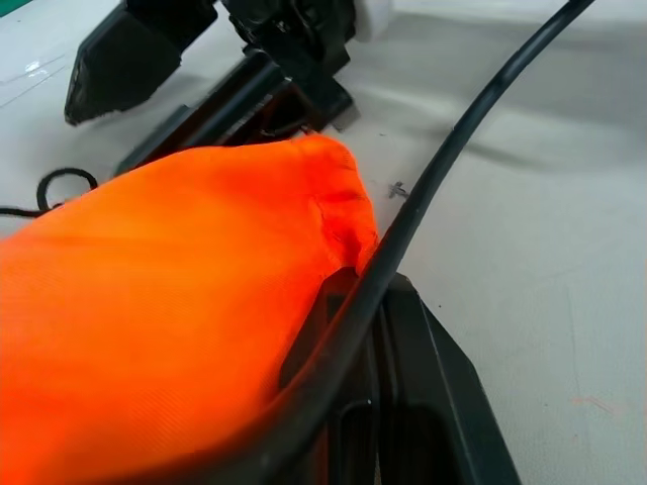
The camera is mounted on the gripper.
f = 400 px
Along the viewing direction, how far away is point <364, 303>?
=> 70 millimetres.
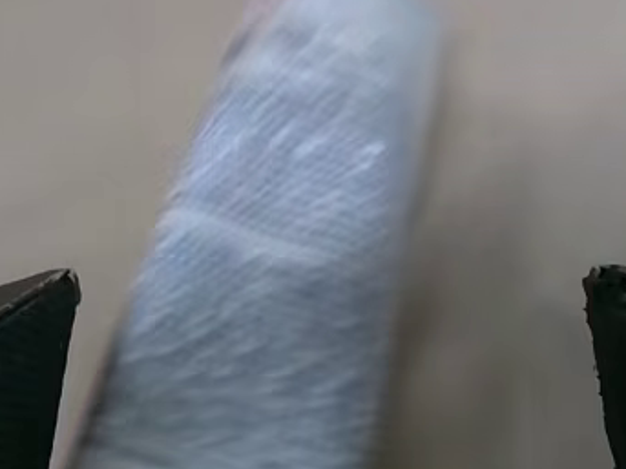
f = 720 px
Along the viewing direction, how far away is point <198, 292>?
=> 107 millimetres.
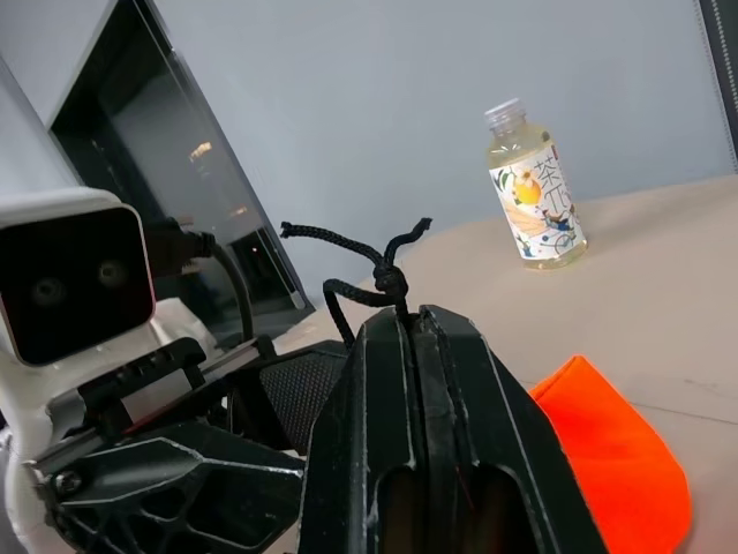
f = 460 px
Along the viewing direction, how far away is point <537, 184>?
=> 440 millimetres.
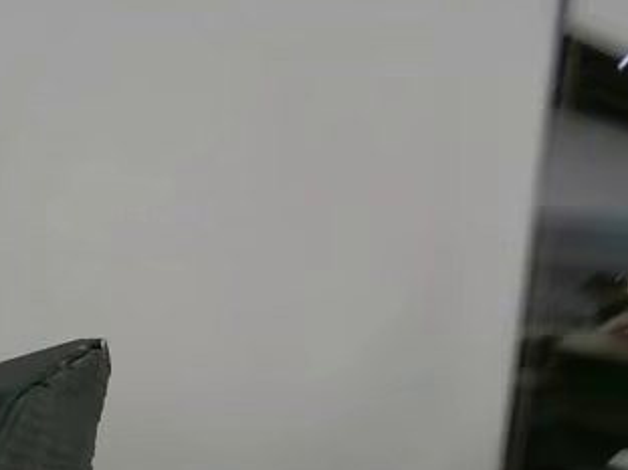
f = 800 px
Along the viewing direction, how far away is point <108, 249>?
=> 820 millimetres.
